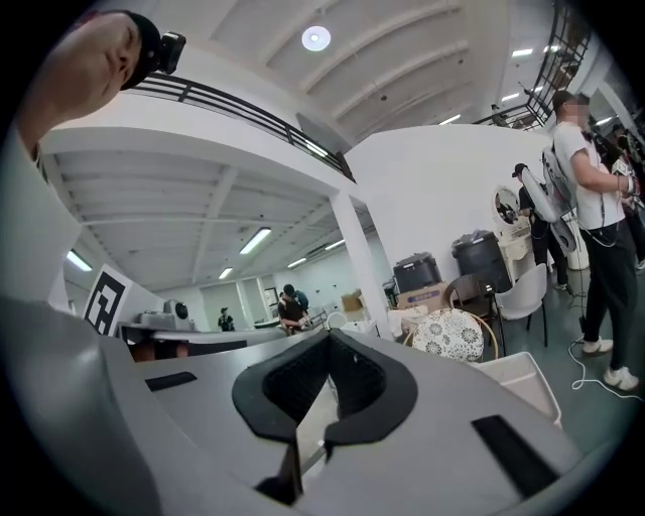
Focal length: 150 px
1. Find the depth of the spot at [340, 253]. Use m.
5.374 meters
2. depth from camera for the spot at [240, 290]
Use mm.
4672 millimeters
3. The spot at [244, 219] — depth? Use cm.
232.4 centimeters
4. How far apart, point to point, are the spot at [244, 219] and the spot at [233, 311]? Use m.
3.855 meters
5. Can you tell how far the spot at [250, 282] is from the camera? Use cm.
497.5 centimeters
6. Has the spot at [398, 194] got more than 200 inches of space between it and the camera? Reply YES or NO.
NO
